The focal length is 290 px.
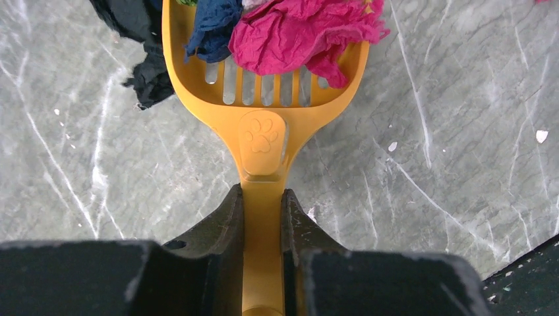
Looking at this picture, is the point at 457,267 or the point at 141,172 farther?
the point at 141,172

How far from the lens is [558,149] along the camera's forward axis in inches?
8.12

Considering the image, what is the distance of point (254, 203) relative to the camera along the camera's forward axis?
0.121 meters

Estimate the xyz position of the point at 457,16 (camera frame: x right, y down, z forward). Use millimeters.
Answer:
(124, -100, 196)

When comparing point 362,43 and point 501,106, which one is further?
point 501,106

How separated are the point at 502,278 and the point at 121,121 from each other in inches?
12.88

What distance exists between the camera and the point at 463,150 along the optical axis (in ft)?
0.691

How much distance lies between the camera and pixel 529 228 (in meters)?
0.217

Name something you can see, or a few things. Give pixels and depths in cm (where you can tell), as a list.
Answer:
- dark scrap (148, 73)
- orange slotted scoop (264, 99)
- table (461, 165): 21.2 cm

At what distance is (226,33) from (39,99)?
18.8cm

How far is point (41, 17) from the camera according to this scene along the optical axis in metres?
0.212

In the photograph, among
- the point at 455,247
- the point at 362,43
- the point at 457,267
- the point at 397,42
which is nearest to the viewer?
the point at 457,267

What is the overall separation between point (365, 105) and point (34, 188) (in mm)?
278

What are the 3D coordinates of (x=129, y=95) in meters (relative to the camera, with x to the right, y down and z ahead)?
(-0.115, -0.050, 0.219)

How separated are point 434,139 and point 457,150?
20 mm

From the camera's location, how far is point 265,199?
0.123 m

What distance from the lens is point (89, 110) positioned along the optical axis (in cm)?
22.2

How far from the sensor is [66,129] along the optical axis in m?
0.226
